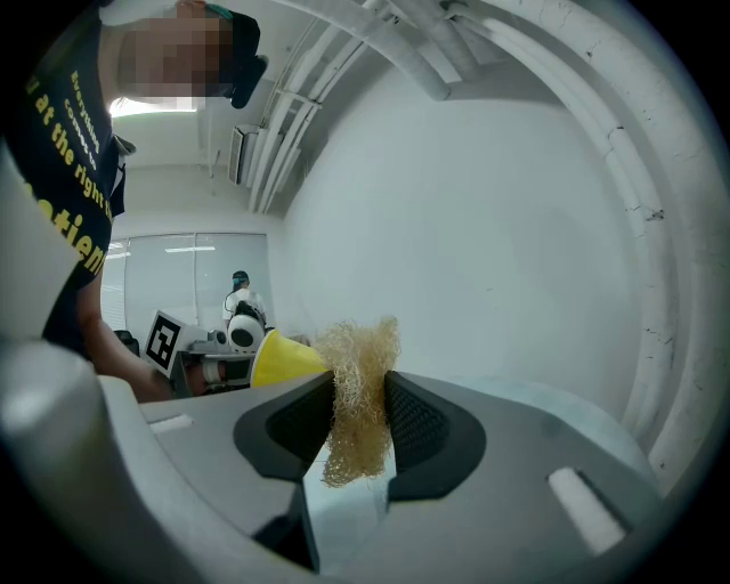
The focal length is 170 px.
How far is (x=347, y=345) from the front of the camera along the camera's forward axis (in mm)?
109

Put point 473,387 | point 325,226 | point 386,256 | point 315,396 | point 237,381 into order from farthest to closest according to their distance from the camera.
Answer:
1. point 325,226
2. point 386,256
3. point 473,387
4. point 237,381
5. point 315,396

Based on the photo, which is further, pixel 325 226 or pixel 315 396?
pixel 325 226

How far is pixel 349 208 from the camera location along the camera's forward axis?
4.061ft

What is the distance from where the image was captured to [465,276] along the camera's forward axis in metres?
0.665

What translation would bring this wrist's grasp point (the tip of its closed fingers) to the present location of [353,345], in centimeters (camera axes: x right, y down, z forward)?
(0.0, -1.5, 0.3)

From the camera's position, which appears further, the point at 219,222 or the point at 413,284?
the point at 219,222

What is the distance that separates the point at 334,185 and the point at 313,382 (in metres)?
1.613

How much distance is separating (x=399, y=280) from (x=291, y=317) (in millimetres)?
2174

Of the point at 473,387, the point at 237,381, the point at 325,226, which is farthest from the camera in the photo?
the point at 325,226

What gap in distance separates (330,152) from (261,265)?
1995mm

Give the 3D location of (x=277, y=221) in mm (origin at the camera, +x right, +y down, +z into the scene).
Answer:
(-1521, -1157, 2751)

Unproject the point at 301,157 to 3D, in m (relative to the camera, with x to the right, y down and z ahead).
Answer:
(-0.852, -1.776, 1.958)

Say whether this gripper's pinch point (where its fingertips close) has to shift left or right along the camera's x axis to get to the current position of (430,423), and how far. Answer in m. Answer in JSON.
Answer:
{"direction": "right", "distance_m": 0.038}

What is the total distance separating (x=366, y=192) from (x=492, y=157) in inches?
30.49

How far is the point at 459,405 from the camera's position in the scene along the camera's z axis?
0.060 meters

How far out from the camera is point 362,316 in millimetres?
1233

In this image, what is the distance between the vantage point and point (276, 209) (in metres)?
2.732

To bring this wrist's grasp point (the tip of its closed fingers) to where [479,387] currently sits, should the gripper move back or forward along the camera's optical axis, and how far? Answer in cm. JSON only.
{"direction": "forward", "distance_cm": 33.0}

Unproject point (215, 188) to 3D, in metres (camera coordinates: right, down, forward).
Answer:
(-2.412, -1.598, 2.032)

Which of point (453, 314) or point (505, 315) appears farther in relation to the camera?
point (453, 314)

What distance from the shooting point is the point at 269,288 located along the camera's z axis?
101.62 inches

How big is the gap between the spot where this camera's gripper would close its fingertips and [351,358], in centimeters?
0.6

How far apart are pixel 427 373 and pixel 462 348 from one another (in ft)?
0.861

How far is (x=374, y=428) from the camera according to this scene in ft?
0.329

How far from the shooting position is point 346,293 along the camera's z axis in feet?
4.476

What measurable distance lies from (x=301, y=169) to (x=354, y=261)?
1.770 meters
